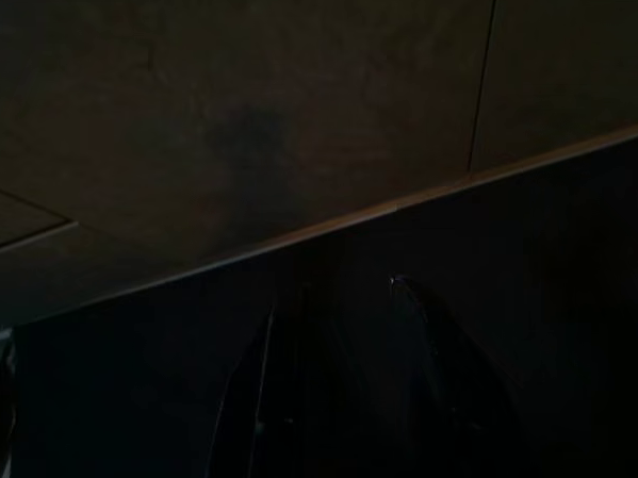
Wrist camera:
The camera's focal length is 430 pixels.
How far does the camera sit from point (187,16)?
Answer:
285 mm.
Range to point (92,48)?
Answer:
293 mm.
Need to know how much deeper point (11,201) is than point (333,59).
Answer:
93 mm.
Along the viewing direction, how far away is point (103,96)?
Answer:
335 mm.
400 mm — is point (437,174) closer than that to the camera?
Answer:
No.
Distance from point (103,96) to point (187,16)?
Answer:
103 mm.
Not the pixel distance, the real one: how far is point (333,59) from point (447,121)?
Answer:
182 mm.
